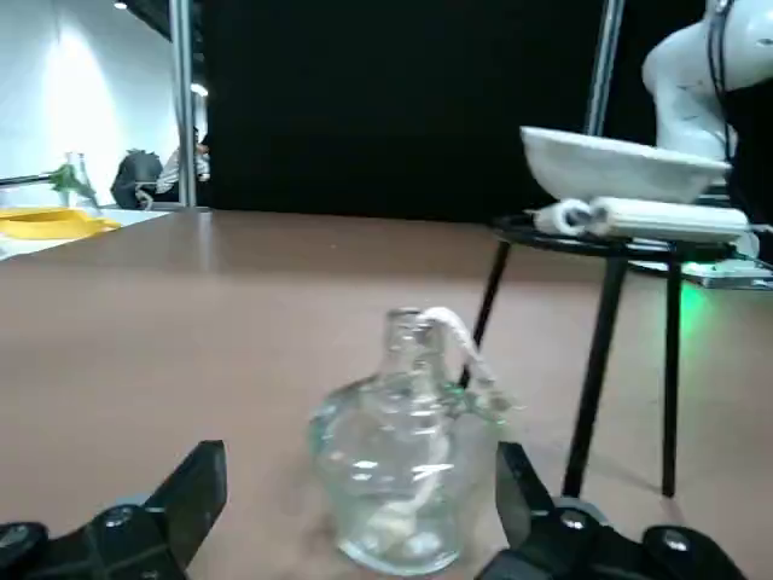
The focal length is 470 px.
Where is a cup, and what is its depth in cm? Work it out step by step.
Position in the image: (616, 163)
Opposite edges: (526, 159), (705, 188)
Apparent size = sqrt((705 - 526)^2 + (188 - 159)^2) = 181 px
Real size ≈ 5.3 cm
Depth = focal length * real size / apparent size = 470 * 5.3 / 181 = 13.8 cm
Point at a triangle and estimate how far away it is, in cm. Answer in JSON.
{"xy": [640, 216], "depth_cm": 13.4}
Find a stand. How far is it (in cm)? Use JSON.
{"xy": [600, 317], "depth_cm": 15.5}
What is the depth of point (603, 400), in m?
0.322
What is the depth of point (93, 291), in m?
0.494
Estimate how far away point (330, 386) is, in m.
0.318
